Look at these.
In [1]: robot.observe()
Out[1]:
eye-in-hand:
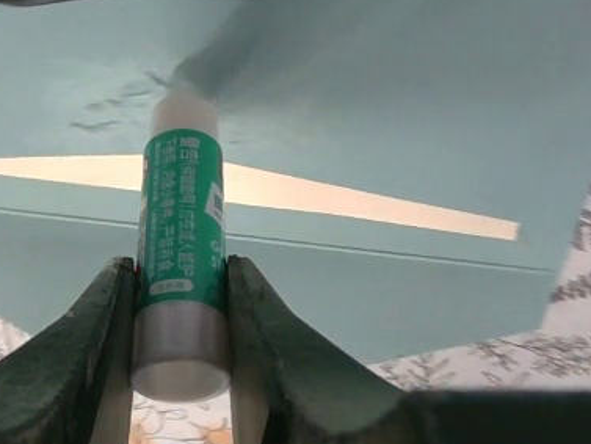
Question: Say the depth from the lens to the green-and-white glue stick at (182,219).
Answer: 14.0 centimeters

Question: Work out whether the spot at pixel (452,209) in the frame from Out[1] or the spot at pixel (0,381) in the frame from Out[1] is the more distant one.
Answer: the spot at pixel (452,209) in the frame from Out[1]

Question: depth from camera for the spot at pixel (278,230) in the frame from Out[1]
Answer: 20.9 centimeters

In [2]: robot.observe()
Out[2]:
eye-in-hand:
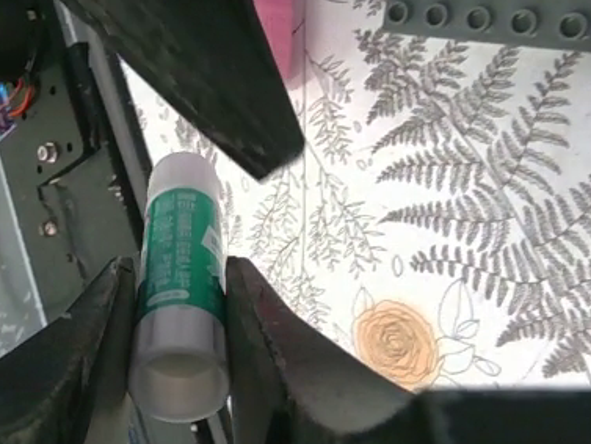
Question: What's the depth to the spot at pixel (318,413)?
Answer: 6.8 centimeters

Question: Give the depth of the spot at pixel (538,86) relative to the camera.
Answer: 26.0 centimeters

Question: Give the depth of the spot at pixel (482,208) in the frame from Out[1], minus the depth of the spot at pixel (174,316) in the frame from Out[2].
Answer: 7.0 centimeters

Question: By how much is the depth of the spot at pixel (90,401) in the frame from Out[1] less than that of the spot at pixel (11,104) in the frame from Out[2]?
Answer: 37.5 centimeters

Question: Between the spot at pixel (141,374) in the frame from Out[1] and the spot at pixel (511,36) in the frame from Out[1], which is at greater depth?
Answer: the spot at pixel (511,36) in the frame from Out[1]

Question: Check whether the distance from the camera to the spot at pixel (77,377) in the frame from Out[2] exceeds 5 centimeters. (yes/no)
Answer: yes

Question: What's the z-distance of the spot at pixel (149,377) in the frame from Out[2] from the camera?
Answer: 12.4 centimeters

